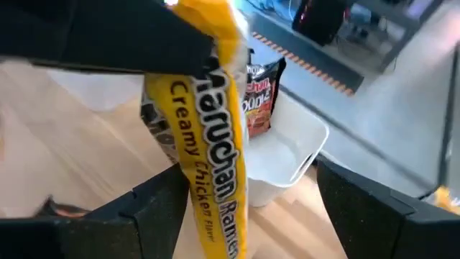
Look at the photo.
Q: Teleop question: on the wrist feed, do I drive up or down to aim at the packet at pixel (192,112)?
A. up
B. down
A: A
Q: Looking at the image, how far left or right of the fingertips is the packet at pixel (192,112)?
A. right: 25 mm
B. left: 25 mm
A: B
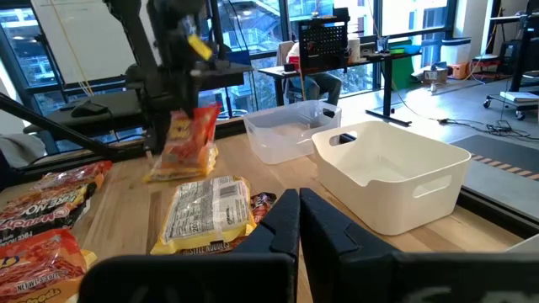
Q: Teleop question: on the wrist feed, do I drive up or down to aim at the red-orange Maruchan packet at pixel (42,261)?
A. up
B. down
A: B
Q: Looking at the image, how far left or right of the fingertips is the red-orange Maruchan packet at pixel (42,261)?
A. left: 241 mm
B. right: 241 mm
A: A
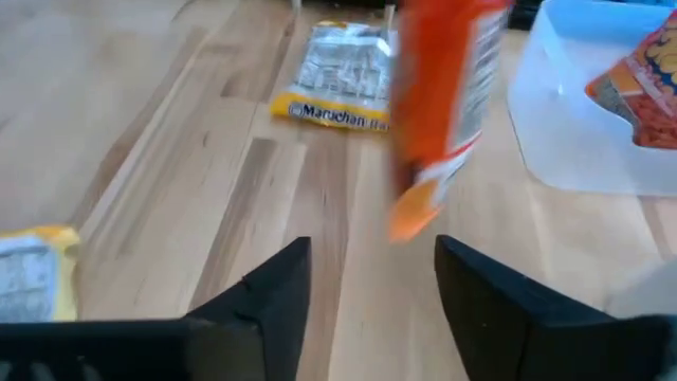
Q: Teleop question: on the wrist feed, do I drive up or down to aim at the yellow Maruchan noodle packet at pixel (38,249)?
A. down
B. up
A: A
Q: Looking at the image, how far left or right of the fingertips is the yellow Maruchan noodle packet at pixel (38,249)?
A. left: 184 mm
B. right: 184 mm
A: A
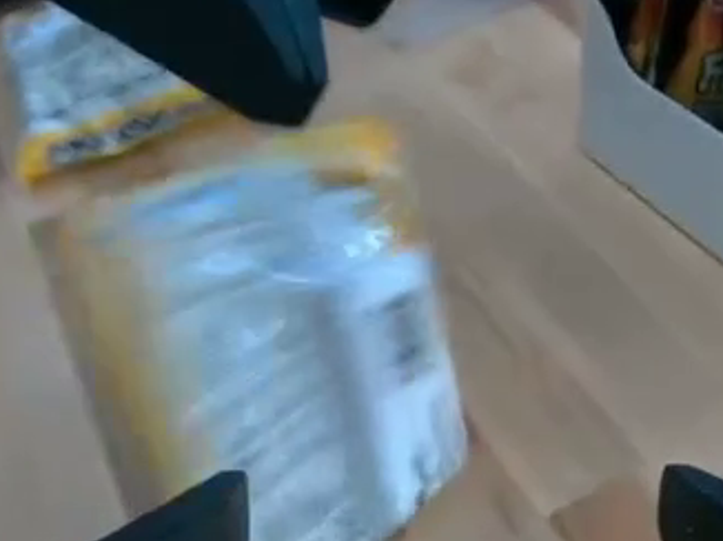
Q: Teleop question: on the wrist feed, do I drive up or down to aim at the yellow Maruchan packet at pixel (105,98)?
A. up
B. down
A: A
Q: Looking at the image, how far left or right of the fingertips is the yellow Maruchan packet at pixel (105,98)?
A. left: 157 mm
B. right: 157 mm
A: A
